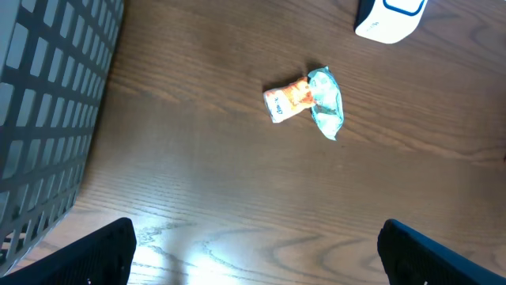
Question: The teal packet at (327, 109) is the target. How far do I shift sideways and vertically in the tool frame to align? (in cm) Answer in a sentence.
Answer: The sideways and vertical offset from the gripper's axis to the teal packet at (327, 109) is 11.7 cm right and 6.1 cm down.

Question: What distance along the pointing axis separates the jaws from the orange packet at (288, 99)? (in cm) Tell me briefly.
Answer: 31.7 cm from the fingertips.

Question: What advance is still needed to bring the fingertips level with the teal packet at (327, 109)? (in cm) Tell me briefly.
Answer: Looks like 32.3 cm.

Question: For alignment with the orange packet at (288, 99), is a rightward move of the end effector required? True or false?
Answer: True

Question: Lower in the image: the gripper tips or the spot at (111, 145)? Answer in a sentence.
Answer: The gripper tips are lower in the image.

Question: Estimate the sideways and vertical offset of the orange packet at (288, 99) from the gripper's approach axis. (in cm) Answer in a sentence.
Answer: The gripper should go 5.3 cm right and 4.3 cm down.

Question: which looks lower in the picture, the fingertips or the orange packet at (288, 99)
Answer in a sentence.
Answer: The fingertips are lower in the picture.

